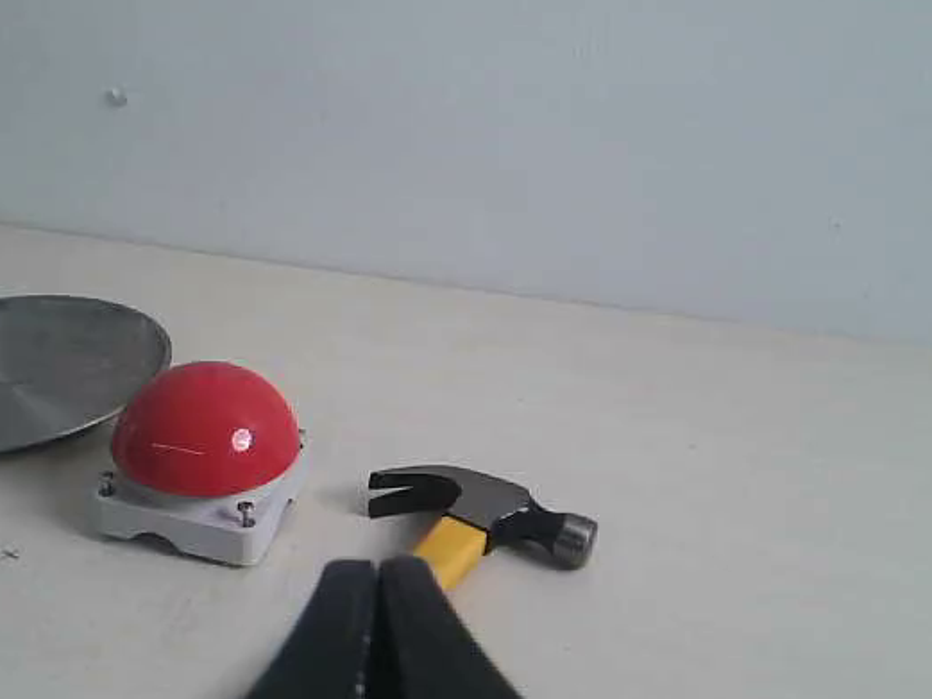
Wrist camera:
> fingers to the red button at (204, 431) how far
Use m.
0.301
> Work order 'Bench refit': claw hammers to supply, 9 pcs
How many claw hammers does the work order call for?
The work order calls for 9 claw hammers.
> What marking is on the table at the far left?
There is a small dark x-shaped mark on the table.
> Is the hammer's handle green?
No, the visible part of the hammer's handle is yellow.
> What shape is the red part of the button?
A rounded dome
